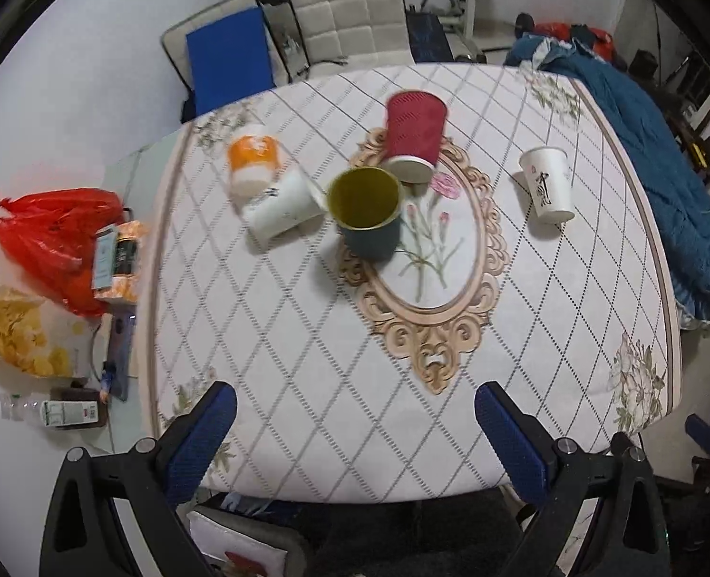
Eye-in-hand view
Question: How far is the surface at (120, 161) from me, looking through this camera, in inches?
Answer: It's roughly 20.1 in from the lens.

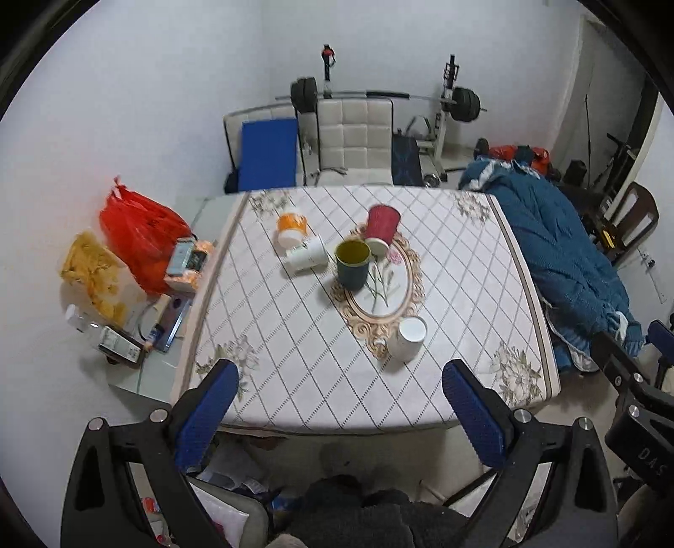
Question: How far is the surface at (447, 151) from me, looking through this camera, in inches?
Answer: It's roughly 92.7 in from the lens.

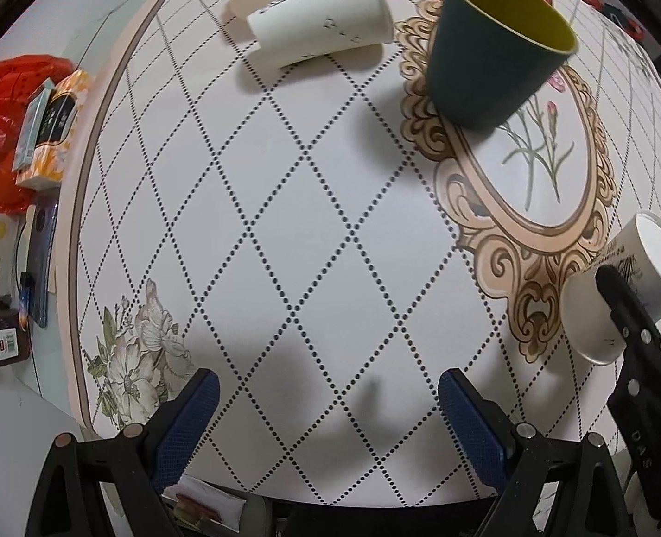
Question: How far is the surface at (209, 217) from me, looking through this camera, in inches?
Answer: It's roughly 7.8 in from the lens.

